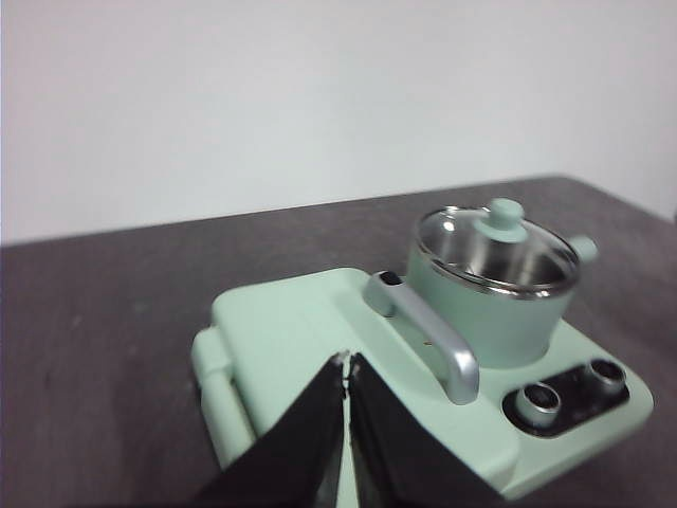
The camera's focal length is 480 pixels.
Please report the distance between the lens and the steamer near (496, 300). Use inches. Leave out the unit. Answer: 15.8
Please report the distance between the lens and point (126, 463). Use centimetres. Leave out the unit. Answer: 38.4
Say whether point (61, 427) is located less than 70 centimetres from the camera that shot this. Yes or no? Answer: yes
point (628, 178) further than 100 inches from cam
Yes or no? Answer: no
